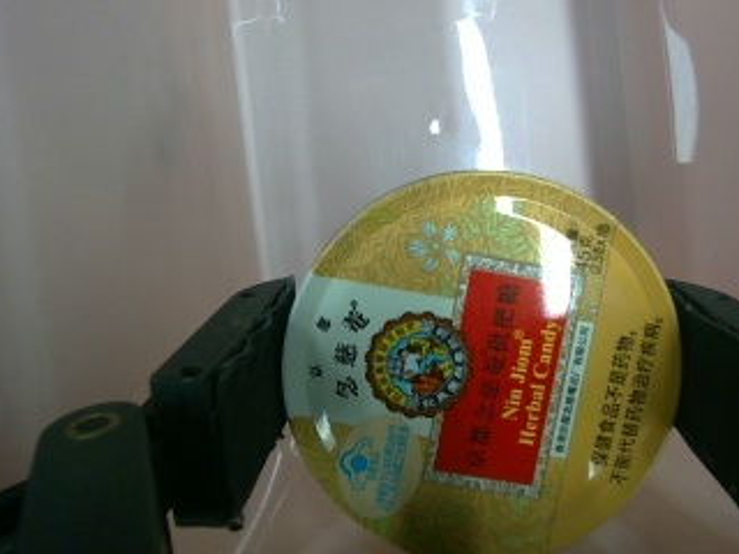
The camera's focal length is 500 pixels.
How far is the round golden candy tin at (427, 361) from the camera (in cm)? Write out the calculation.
Actual size ≈ 6.6 cm
Opposite edges: (285, 361), (677, 361)
Size in the image = 677 − 285 = 392 px
Distance from the camera = focal length × actual size / size in the image = 500 × 6.6 / 392 = 8.4 cm
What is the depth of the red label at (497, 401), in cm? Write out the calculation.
Actual size ≈ 3.5 cm
Opposite edges: (483, 476), (522, 277)
Size in the image = √((522 − 483)² + (476 − 277)²) = 203 px
Distance from the camera = focal length × actual size / size in the image = 500 × 3.5 / 203 = 8.6 cm
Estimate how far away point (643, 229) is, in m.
0.193
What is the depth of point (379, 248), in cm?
8.1
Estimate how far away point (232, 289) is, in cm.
18.2
